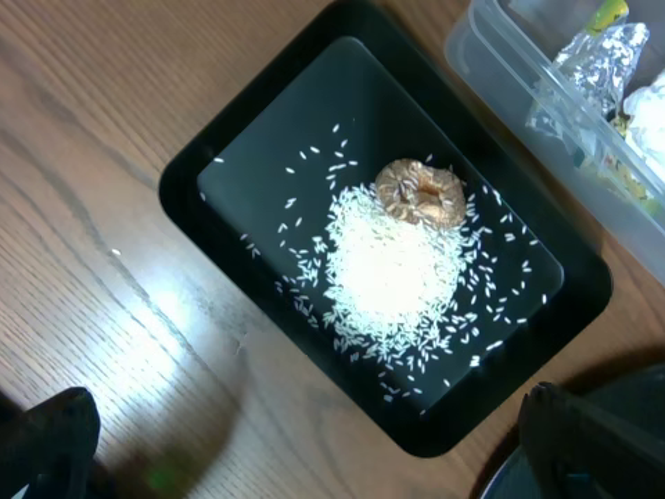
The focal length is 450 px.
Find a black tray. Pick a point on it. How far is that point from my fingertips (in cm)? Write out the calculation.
Where the fingertips would meet: at (306, 409), depth ~ 9.5 cm
Black tray: at (352, 82), depth ~ 31.6 cm
Ahead = object depth - fingertip depth = 31.6 - 9.5 = 22.1 cm
Right of the fingertips ~ 3.0 cm
Down from the fingertips ~ -15.2 cm
Distance = sqrt(ahead**2 + right**2 + down**2) = sqrt(22.1**2 + 3.0**2 + (-15.2)**2) = 27.0 cm
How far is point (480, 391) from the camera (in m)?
0.33
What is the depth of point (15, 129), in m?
0.32
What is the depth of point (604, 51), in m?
0.29
